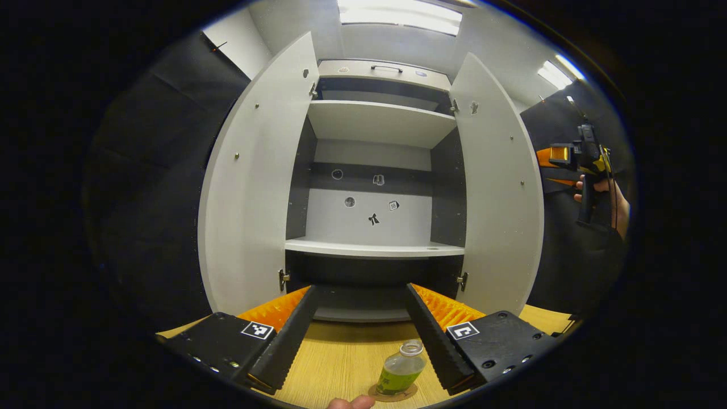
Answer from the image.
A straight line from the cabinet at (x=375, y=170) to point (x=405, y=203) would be 17.7 cm long.
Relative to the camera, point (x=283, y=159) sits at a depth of 32.4 cm.
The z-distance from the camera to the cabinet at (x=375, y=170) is 66.6 cm.
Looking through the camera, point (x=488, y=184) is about 34.8 cm away.
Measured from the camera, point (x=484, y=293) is 30.4 cm away.
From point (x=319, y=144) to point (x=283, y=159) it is 36.5 cm.
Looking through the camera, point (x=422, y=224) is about 68.5 cm away.
